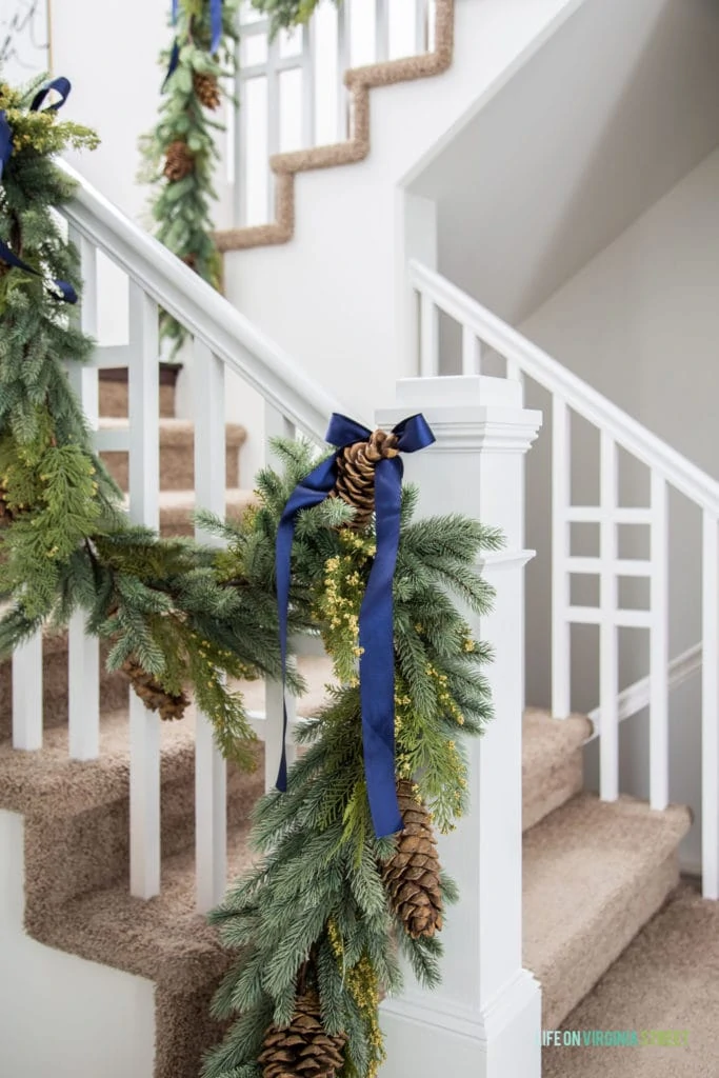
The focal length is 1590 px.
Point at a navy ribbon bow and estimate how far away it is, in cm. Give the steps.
Location: (368, 611)
Opposite edges: (356, 422), (378, 837)
Size in the image = sqrt((378 - 356)^2 + (837 - 422)^2) = 416 px
Actual size: about 42.0 cm
Distance = focal length * actual size / size in the image = 1590 * 42.0 / 416 = 160.5 cm
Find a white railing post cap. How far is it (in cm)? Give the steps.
Location: (465, 412)
Opposite edges: (377, 410), (541, 422)
Size in the image = sqrt((541 - 377)^2 + (422 - 410)^2) = 164 px
Actual size: about 17.9 cm
Distance = focal length * actual size / size in the image = 1590 * 17.9 / 164 = 173.5 cm
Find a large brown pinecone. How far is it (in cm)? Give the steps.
Location: (415, 869)
Opposite edges: (408, 780), (419, 936)
Size in the image = sqrt((419 - 408)^2 + (936 - 780)^2) = 156 px
Actual size: about 16.0 cm
Distance = focal length * actual size / size in the image = 1590 * 16.0 / 156 = 163.1 cm
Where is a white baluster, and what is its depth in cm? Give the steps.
Location: (150, 519)
Opposite edges: (133, 281), (145, 894)
Size in the image = sqrt((145 - 133)^2 + (894 - 281)^2) = 613 px
Actual size: about 74.7 cm
Distance = focal length * actual size / size in the image = 1590 * 74.7 / 613 = 193.8 cm
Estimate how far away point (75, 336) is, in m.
1.910
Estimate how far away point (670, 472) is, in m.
2.608
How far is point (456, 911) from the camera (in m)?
1.793
